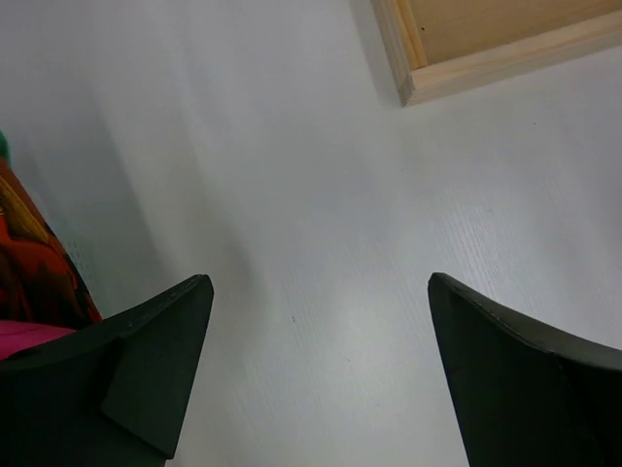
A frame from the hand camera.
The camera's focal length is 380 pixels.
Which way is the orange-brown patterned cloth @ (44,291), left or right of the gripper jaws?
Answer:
left
